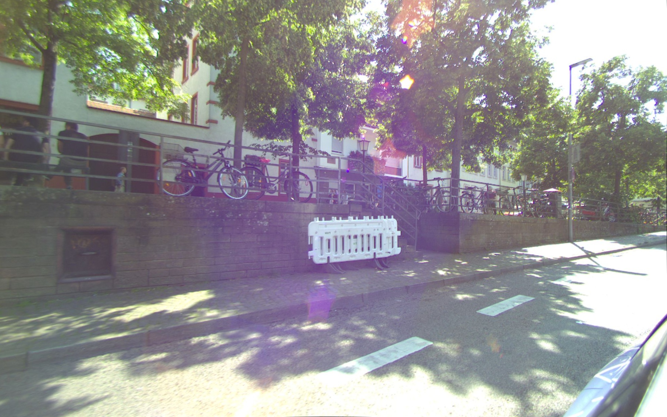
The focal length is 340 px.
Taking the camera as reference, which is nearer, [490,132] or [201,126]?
[490,132]

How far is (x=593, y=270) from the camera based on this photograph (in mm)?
7930

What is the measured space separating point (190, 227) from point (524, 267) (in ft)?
24.6

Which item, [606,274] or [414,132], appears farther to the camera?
[414,132]

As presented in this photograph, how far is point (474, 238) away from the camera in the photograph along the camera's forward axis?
34.6 feet

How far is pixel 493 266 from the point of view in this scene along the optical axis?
25.8ft

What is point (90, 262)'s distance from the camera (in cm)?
531

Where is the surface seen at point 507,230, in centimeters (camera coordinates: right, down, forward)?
(600, 84, 1159)

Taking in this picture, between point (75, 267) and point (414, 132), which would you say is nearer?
point (75, 267)

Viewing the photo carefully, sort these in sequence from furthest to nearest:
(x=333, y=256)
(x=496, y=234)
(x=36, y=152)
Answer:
(x=496, y=234), (x=333, y=256), (x=36, y=152)

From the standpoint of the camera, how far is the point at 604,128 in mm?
19404

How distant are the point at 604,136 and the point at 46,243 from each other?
24160 millimetres

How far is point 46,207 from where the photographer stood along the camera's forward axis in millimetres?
4876

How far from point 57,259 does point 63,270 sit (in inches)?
7.3

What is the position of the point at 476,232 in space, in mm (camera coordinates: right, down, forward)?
(4555, 835, 10625)

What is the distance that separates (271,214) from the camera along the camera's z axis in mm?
6793

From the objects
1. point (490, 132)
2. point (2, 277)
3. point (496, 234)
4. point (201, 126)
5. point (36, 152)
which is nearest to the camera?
point (2, 277)

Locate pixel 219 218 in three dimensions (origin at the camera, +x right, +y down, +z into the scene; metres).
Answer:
(-1.97, 0.24, 6.20)

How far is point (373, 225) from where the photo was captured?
758 cm

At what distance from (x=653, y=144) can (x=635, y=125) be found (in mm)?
2201

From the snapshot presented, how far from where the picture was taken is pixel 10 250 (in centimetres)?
464

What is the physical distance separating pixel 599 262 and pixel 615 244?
4894mm

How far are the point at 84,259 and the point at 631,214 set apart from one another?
26.0 m
